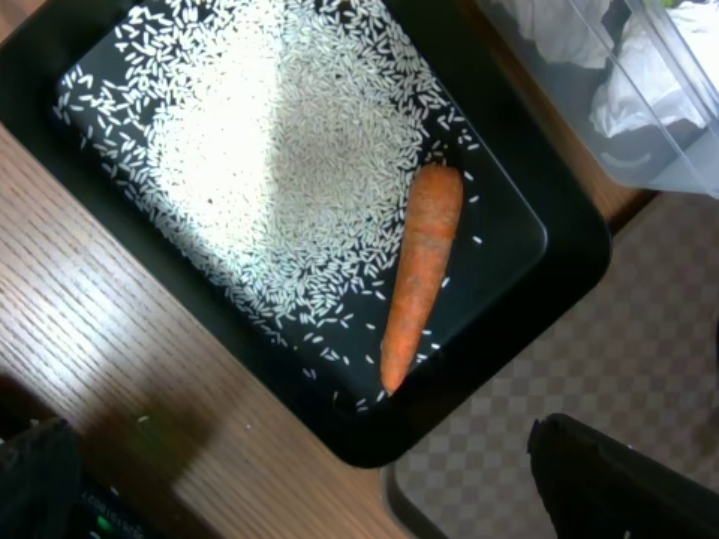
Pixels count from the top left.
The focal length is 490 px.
Question: Work out how far the black tray is from the camera's viewpoint. Report lengths in m. Tell me briefly.
Answer: 0.292 m or so.

Question: Edge to edge, how wide is the carrot (m)? Tell me briefly.
Answer: About 0.022 m.

Question: Check the length of the carrot. Report lengths in m. Tell me briefly.
Answer: 0.127 m end to end.

Question: please estimate depth for the carrot
Report lengths in m. Tell me briefly.
Answer: Depth: 0.249 m.

